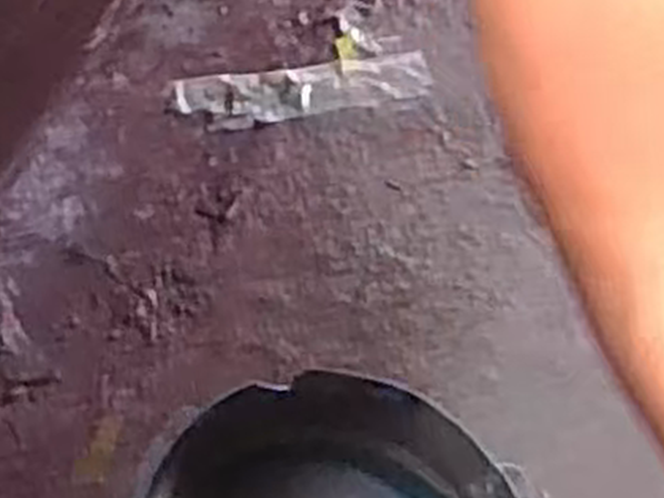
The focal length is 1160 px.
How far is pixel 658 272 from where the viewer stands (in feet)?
1.020

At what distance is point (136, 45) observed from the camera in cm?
114.2

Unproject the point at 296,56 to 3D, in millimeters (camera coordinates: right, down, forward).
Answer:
(-37, -191, 1173)

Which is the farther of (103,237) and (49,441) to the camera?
(103,237)

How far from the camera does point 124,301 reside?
1006 mm

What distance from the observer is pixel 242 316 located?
101.8cm

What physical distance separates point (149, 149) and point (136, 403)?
0.256m

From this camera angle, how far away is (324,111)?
3.717ft

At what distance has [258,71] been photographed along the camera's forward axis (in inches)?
45.03

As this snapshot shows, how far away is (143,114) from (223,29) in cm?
13.4

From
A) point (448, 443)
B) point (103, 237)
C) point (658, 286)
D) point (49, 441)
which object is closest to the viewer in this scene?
point (658, 286)

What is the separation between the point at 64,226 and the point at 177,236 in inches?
4.06

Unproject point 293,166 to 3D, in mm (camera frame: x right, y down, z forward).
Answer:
(-37, -77, 1099)

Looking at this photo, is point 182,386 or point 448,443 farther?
point 182,386

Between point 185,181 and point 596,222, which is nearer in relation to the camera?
point 596,222

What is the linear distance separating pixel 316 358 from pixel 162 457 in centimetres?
29.0

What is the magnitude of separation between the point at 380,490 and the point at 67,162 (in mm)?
432

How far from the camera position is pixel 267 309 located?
1024 millimetres

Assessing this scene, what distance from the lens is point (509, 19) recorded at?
0.324 m

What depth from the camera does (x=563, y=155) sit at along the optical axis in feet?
1.063

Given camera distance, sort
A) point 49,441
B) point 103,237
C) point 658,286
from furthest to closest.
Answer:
point 103,237 > point 49,441 > point 658,286

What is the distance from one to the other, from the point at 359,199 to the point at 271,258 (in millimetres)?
101

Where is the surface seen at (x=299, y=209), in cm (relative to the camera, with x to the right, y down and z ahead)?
(-3.1, -3.6, 107.6)
